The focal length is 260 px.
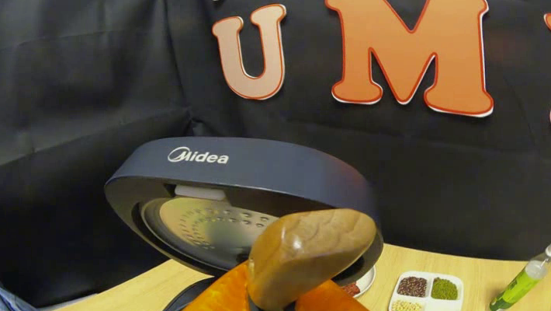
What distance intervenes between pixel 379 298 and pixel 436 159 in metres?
0.345

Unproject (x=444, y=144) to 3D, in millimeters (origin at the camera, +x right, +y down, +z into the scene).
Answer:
(356, -23, 437)

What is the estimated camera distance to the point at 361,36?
0.456 meters

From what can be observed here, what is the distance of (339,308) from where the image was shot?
0.284ft

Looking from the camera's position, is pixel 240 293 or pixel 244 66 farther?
pixel 244 66

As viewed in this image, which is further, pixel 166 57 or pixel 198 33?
pixel 166 57

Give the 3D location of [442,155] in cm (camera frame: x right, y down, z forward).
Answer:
(35.9, 0.4, 44.7)

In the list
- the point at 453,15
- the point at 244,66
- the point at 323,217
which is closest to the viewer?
the point at 323,217

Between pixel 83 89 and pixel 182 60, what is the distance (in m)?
0.391

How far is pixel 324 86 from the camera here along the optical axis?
1.819 feet

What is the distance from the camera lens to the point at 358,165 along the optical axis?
1.891 ft

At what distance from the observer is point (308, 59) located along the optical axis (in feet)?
1.800

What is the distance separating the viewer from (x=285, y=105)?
0.634 m

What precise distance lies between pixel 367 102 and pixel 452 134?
0.205 metres

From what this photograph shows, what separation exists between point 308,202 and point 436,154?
487 millimetres

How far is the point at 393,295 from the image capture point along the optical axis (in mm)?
366

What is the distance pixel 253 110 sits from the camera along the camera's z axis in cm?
70.1

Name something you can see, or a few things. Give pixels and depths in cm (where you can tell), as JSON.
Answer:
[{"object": "white divided dish", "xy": [425, 297], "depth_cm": 33.5}, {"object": "green bottle", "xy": [519, 288]}, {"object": "cooker lid", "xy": [236, 188], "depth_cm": 9.5}]
